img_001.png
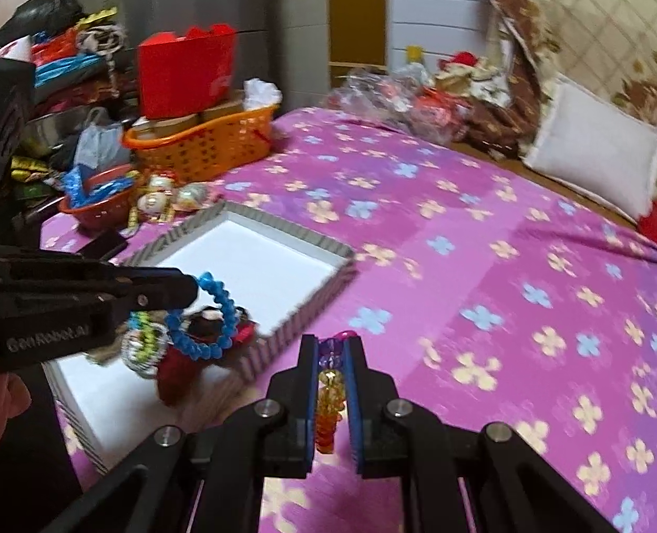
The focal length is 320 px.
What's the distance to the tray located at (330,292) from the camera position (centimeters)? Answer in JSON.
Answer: {"answer_cm": 33.1}
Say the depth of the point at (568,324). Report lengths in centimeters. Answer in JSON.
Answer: {"answer_cm": 29.6}
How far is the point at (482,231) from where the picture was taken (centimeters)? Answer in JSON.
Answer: {"answer_cm": 43.3}
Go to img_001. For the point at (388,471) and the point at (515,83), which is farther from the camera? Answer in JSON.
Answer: {"answer": "point at (515,83)"}
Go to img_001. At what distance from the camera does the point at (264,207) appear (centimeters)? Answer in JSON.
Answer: {"answer_cm": 48.1}
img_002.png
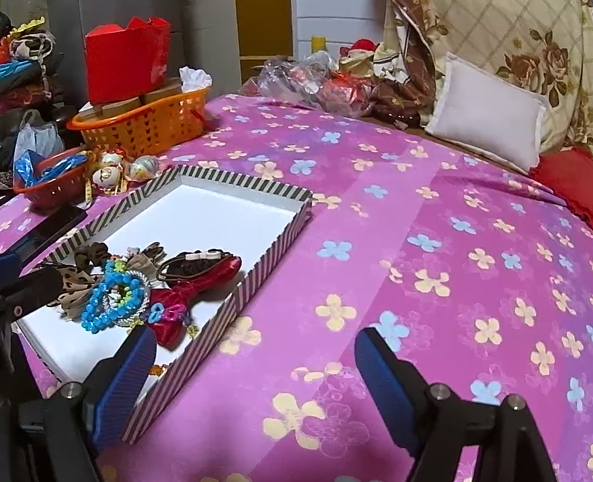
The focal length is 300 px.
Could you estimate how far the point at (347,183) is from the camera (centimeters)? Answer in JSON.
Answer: {"answer_cm": 45.9}
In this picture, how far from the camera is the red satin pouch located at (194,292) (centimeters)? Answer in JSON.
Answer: {"answer_cm": 25.4}
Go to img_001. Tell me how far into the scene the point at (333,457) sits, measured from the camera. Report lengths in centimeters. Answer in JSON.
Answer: {"answer_cm": 21.3}
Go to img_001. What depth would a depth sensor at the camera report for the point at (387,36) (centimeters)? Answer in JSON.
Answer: {"answer_cm": 106.2}
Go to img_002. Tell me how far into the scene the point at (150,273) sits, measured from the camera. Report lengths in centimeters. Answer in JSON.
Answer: {"answer_cm": 28.1}
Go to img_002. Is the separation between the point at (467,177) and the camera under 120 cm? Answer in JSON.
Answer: {"answer": true}
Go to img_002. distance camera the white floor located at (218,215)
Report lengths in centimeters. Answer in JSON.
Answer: {"answer_cm": 37.9}
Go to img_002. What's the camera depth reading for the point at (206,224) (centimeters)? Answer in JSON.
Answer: {"answer_cm": 36.2}
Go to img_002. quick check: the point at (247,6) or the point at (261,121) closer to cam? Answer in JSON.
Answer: {"answer": "point at (261,121)"}
